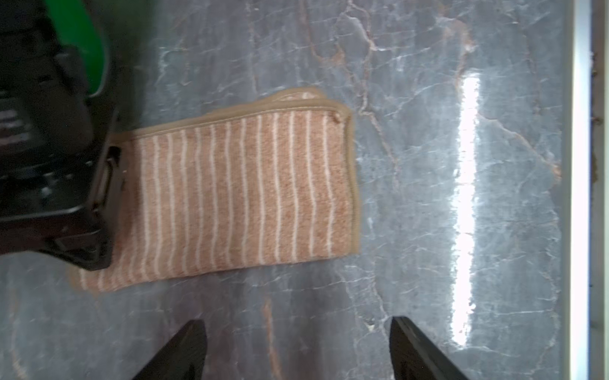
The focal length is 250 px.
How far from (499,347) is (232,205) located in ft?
0.675

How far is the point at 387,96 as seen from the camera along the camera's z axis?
0.190 meters

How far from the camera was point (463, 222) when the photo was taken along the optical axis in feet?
0.565

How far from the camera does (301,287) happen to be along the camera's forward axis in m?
0.190

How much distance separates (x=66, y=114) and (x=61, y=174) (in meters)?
0.027

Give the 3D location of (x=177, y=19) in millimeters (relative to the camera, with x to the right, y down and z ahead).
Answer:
(-121, -152, 234)

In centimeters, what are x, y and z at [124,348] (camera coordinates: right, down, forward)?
(-15.7, 12.9, 21.4)

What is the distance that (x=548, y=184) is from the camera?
0.165m

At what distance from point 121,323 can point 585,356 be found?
1.103 ft

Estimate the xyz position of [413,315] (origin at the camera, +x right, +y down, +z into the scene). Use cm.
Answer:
(7.4, 8.0, 17.3)

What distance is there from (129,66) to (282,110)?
169 mm

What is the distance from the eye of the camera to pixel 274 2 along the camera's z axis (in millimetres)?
216

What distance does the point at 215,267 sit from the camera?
0.203m

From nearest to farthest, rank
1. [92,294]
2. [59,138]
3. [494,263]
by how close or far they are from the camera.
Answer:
1. [59,138]
2. [494,263]
3. [92,294]

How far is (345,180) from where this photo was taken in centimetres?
18.2

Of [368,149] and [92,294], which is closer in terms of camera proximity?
[368,149]

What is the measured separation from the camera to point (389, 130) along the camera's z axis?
188mm

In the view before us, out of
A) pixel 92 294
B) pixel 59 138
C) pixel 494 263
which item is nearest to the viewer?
pixel 59 138

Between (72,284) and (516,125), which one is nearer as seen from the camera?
(516,125)

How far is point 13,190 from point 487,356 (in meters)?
0.273

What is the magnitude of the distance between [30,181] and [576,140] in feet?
1.009

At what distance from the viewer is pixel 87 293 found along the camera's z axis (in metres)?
0.227
